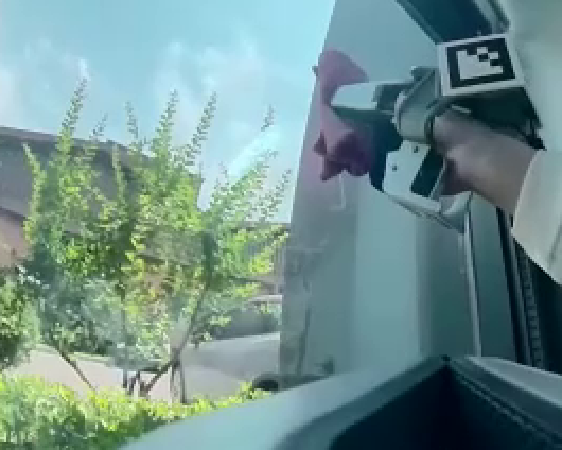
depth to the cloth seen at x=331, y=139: 29.6cm
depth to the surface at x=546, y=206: 17.0cm
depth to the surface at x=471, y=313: 42.3cm
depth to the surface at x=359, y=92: 28.5cm
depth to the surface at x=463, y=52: 20.4cm
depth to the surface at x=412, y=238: 60.7cm
